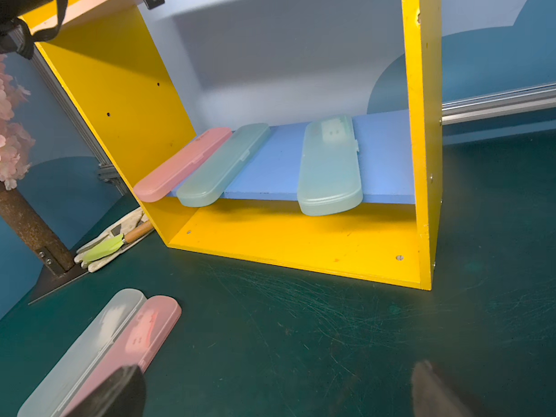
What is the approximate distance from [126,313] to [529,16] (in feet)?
2.588

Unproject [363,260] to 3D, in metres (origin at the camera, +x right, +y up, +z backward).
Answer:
(0.129, -0.073, -0.462)

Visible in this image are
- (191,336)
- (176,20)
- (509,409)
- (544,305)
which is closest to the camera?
(509,409)

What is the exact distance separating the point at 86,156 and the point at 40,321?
0.435 metres

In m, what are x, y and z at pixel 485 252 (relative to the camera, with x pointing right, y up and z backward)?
(0.284, -0.057, -0.424)

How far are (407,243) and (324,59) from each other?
0.370 m

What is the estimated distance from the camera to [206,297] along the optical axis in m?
0.512

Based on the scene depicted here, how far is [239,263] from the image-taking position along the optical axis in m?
0.554

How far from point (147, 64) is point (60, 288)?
0.491 m

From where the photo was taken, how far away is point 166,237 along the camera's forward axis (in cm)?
64.9

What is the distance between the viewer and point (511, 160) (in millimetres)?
546

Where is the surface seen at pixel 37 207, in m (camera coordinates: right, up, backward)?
(-0.593, 0.002, -0.735)

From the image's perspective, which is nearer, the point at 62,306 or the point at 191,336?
the point at 191,336

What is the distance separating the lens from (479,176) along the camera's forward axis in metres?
0.542

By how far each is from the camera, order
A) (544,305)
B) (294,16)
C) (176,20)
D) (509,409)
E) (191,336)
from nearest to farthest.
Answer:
(509,409) → (544,305) → (191,336) → (294,16) → (176,20)

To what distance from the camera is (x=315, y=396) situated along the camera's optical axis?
0.346 metres

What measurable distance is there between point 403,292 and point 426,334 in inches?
2.37

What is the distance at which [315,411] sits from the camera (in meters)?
0.335

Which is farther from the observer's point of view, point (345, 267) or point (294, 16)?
point (294, 16)

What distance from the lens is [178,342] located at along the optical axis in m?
0.458

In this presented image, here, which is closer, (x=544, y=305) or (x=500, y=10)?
(x=544, y=305)

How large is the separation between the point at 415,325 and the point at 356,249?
0.137 metres

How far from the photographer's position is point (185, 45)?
2.236 ft
